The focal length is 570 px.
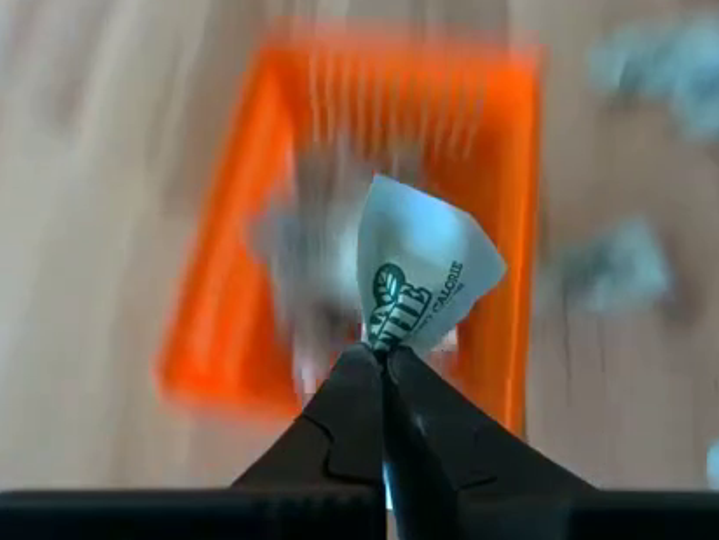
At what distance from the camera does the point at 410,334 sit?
0.376 ft

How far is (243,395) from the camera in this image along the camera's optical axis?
21.9 centimetres

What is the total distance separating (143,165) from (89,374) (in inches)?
4.24

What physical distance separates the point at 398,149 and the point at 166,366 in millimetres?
149

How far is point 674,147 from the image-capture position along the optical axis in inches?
10.72

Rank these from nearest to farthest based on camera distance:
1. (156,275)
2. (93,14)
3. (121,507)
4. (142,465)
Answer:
(121,507) → (142,465) → (156,275) → (93,14)

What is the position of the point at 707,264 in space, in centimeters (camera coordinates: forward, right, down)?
(24.8, 14.9, -0.2)

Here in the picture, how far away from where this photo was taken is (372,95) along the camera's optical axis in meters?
0.24

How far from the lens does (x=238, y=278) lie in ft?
0.72

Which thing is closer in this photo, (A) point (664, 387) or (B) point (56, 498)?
(B) point (56, 498)

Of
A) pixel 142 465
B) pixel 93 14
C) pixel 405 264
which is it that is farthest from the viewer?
pixel 93 14

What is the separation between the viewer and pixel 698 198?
26.1cm

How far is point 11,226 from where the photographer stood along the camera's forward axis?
27.0 centimetres

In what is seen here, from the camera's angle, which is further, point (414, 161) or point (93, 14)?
point (93, 14)

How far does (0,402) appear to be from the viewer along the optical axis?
9.23 inches

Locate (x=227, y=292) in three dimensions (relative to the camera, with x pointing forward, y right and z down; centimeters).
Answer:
(21.1, -5.0, 0.9)

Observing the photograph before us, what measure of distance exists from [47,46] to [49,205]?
0.11 m

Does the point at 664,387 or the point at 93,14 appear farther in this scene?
the point at 93,14

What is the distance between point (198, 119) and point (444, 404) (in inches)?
9.88

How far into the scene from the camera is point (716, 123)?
0.28 metres

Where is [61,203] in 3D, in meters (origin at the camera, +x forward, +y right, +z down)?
(0.274, -0.148, -0.033)

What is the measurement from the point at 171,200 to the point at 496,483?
24.3 cm

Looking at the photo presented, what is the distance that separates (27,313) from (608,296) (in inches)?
10.09
